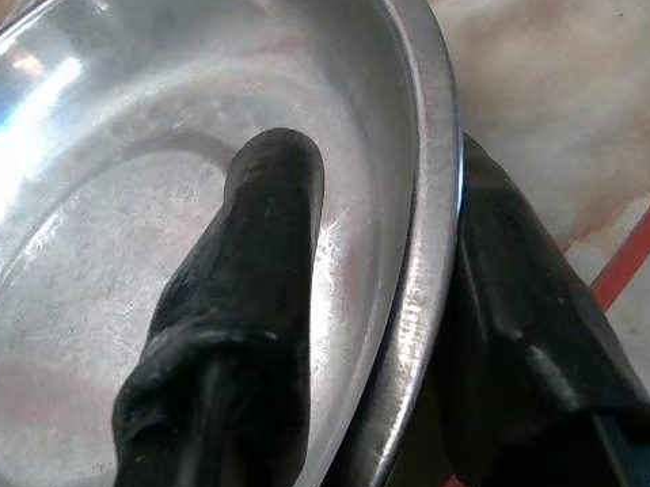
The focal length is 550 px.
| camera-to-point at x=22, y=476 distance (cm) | 13.5 |
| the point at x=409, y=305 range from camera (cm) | 6.3 |
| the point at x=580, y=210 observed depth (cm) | 10.4 |
